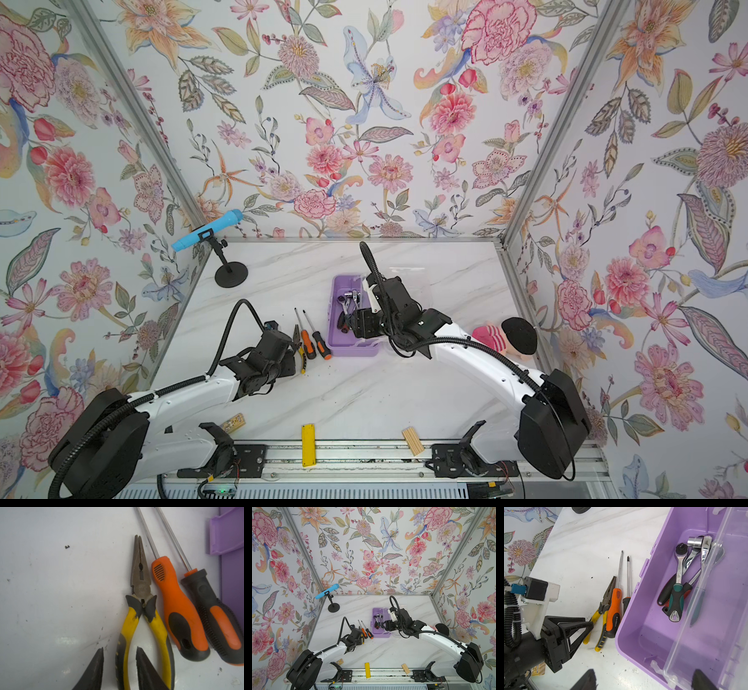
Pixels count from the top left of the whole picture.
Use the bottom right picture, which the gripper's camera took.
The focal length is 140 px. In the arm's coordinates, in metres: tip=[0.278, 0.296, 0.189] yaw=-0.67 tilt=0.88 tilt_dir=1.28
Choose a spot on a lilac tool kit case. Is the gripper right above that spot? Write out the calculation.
Lilac tool kit case: at (649, 631)
Spot straight below the gripper: (669, 666)
Offset right in the image ≈ -0.060 m
Offset up in the image ≈ 0.050 m
Image right, in the arm's axes = (cos(yaw), sin(yaw)) = (cos(-0.67), sin(-0.67)) = (0.784, -0.621)
Image up, in the arm's axes = (-sin(yaw), cos(yaw)) = (0.621, 0.784)
Move = offset right × image right + offset up × image up = -0.060 × (0.784, -0.621) + 0.050 × (0.621, 0.784) = (-0.016, 0.076) m
Goal = tip + move = (0.278, 0.296) + (-0.016, 0.076) = (0.262, 0.372) m
Length of the move = √((-0.016)² + 0.076²) = 0.078 m
Lined up (within 0.02 m)? 0.078 ≥ 0.02, so no
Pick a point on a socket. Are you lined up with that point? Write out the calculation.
Socket: at (694, 542)
Spot straight below the gripper: (669, 666)
Offset right in the image ≈ 0.045 m
Offset up in the image ≈ 0.186 m
Image right, in the arm's axes = (cos(yaw), sin(yaw)) = (cos(-0.67), sin(-0.67)) = (0.784, -0.621)
Image up, in the arm's axes = (-sin(yaw), cos(yaw)) = (0.621, 0.784)
Move = offset right × image right + offset up × image up = 0.045 × (0.784, -0.621) + 0.186 × (0.621, 0.784) = (0.151, 0.118) m
Goal = tip + move = (0.278, 0.296) + (0.151, 0.118) = (0.429, 0.414) m
Length of the move = √(0.151² + 0.118²) = 0.192 m
Lined up (within 0.02 m)? 0.192 ≥ 0.02, so no
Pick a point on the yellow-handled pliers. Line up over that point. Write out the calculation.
Yellow-handled pliers: at (611, 586)
Spot straight below the gripper: (669, 666)
Offset right in the image ≈ -0.151 m
Offset up in the image ≈ 0.151 m
Image right, in the arm's axes = (cos(yaw), sin(yaw)) = (cos(-0.67), sin(-0.67)) = (0.784, -0.621)
Image up, in the arm's axes = (-sin(yaw), cos(yaw)) = (0.621, 0.784)
Move = offset right × image right + offset up × image up = -0.151 × (0.784, -0.621) + 0.151 × (0.621, 0.784) = (-0.025, 0.212) m
Goal = tip + move = (0.278, 0.296) + (-0.025, 0.212) = (0.253, 0.508) m
Length of the move = √((-0.025)² + 0.212²) = 0.213 m
Lined up to begin with (within 0.02 m)? 0.213 ≥ 0.02, so no
